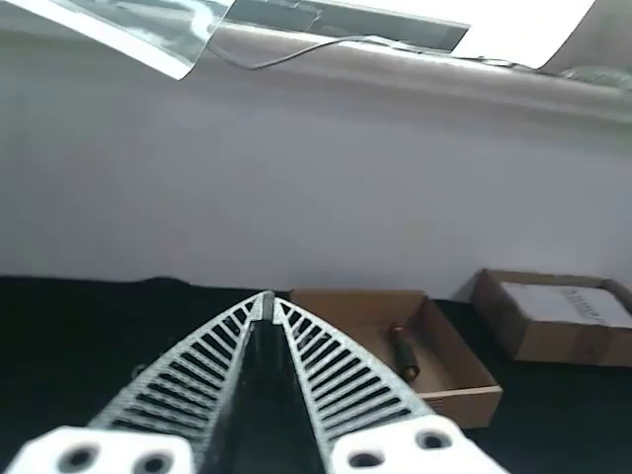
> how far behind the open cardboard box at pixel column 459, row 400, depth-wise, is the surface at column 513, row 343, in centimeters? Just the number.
11.4
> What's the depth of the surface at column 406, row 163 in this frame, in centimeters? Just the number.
47.8
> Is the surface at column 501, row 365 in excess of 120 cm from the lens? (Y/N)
N
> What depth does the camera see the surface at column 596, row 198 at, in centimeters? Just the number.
52.3
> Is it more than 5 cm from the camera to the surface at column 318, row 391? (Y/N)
Y
